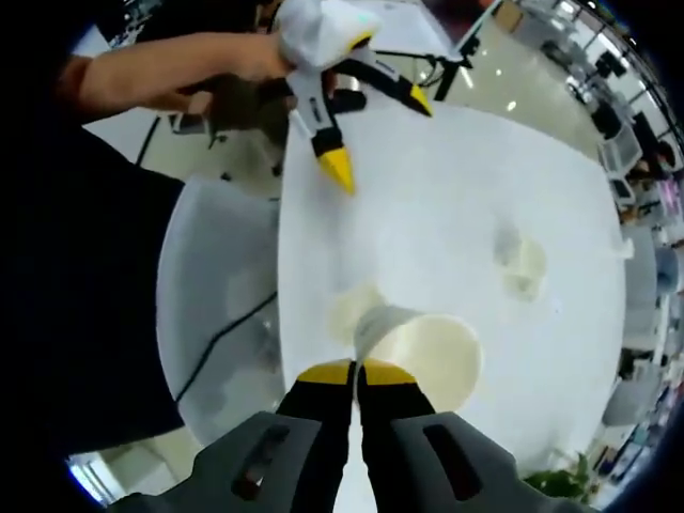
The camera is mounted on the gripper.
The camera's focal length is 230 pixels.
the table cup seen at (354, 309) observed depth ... 34.9 centimeters
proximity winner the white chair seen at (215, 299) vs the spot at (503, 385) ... The white chair seen at (215, 299)
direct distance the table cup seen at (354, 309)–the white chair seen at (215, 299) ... 21.2 centimeters
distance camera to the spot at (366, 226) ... 36.7 centimeters
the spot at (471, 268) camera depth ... 36.1 centimeters
